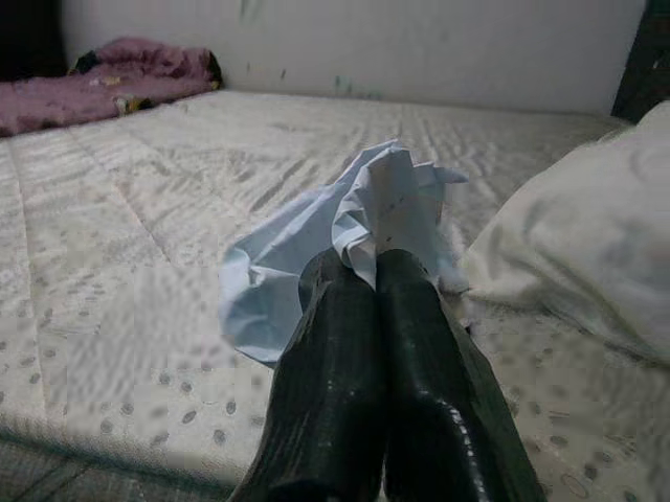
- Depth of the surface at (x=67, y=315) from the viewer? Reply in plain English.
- Seen from the camera, the surface at (x=67, y=315) lies at a depth of 11.6 in.
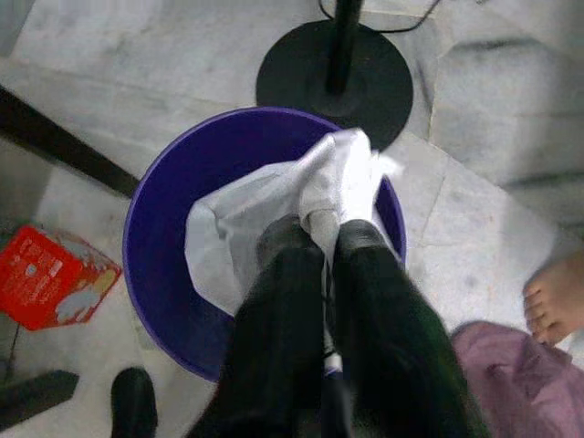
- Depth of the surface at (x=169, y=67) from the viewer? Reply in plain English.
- Seen from the camera, the surface at (x=169, y=67) lies at a depth of 27.9 in.
